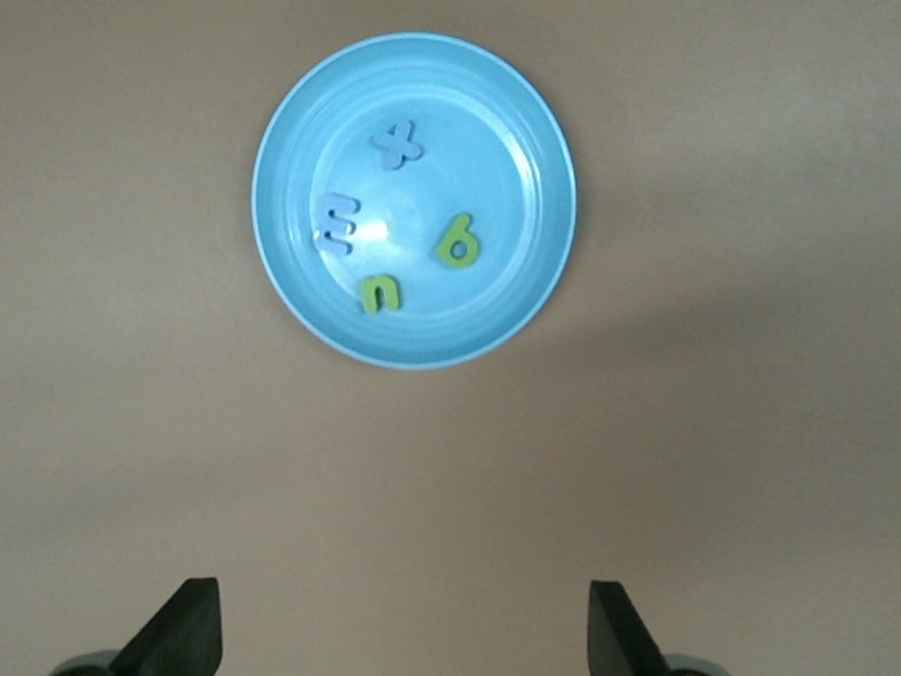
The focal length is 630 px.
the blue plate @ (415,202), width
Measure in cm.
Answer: Roughly 19.7 cm
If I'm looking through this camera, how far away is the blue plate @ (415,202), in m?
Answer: Roughly 0.403 m
